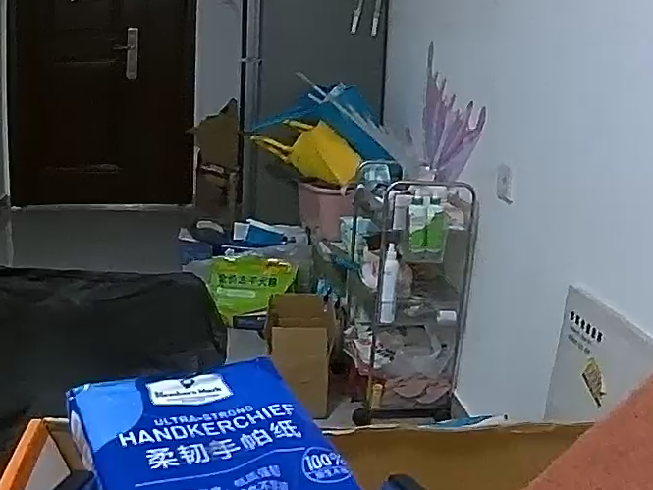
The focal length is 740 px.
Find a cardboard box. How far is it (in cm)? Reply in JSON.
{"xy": [299, 328], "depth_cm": 198.9}
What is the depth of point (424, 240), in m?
1.747
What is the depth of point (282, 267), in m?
2.528
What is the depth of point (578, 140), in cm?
130.4
